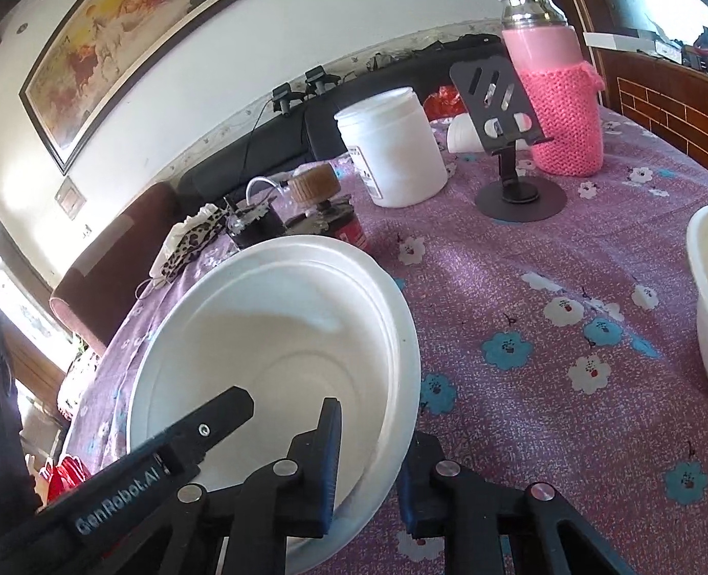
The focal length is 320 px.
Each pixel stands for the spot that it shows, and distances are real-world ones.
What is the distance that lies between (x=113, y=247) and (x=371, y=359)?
62.10 inches

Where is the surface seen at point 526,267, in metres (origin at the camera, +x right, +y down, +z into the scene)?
(0.106, -0.015, 0.174)

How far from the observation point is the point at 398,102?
0.242 meters

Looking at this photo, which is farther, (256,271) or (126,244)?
(126,244)

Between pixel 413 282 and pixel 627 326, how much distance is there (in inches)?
5.59

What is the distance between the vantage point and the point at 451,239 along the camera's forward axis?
0.698ft

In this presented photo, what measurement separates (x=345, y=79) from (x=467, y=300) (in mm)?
1496

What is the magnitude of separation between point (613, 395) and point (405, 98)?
27.0 cm

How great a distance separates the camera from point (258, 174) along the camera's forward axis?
53.28 inches

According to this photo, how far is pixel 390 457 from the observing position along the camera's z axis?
7.3cm

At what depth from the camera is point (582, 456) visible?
0.297 feet

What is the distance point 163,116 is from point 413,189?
182.1 cm

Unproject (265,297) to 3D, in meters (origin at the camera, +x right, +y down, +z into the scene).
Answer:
(-0.047, 0.005, 0.162)

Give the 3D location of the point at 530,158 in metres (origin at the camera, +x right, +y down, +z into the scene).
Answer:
(0.187, -0.146, 0.281)

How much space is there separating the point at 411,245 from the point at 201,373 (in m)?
0.169

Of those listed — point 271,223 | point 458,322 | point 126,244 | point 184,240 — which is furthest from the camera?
point 126,244

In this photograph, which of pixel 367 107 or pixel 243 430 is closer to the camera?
pixel 243 430

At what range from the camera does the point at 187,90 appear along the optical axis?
1.286 meters

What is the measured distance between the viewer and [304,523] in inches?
2.25

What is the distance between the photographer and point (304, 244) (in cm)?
14.9

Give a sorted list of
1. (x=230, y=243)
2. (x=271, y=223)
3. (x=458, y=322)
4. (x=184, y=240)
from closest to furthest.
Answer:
(x=458, y=322), (x=271, y=223), (x=230, y=243), (x=184, y=240)

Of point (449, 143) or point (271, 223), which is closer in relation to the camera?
point (271, 223)

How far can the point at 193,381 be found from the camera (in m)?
0.157
